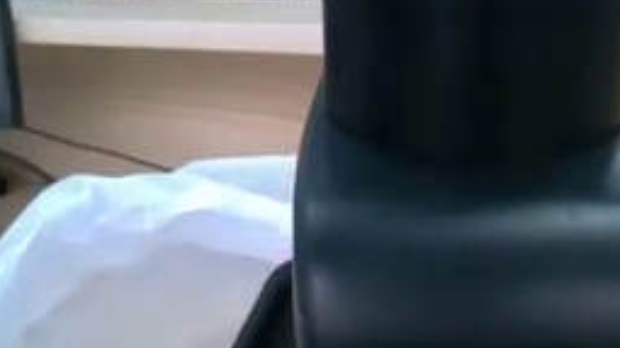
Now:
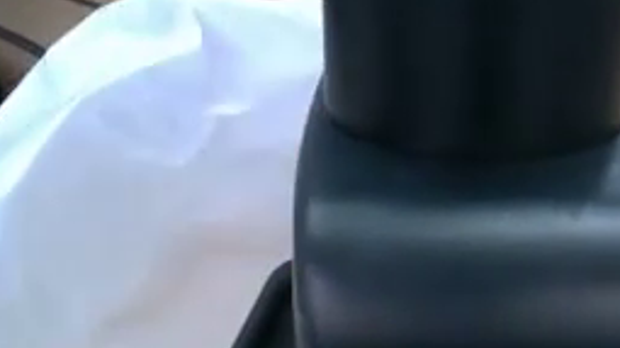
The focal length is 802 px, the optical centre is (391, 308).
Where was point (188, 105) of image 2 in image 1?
[78, 222]
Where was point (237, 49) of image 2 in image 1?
[99, 199]
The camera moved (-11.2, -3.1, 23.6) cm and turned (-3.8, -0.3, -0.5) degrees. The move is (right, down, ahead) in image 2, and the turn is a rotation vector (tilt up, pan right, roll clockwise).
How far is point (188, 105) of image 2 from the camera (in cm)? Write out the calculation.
Same point in image 1: (78, 222)
Lens distortion: small
Corrected for the turn = (78, 222) rotated by (3.8, 0.3, 0.5) degrees = (81, 165)
Disparity in x = 81 - 188 = -107 px
Pixels from centre = 81 - 391 = -310 px
Depth = (focal length * move right - pixels from centre * move ahead) / disparity = (802 * (-11.2) - (-310) * 23.6) / (-107) = (-8982.4 - (-7316)) / (-107) = -1666.4 / (-107) = 15.6 cm
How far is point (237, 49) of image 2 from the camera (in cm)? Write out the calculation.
Same point in image 1: (99, 199)
Lens distortion: small
Corrected for the turn = (99, 199) rotated by (3.8, 0.3, 0.5) degrees = (102, 142)
Disparity in x = 102 - 237 = -135 px
Pixels from centre = 102 - 391 = -289 px
Depth = (focal length * move right - pixels from centre * move ahead) / disparity = (802 * (-11.2) - (-289) * 23.6) / (-135) = (-8982.4 - (-6820.4)) / (-135) = -2162 / (-135) = 16.0 cm
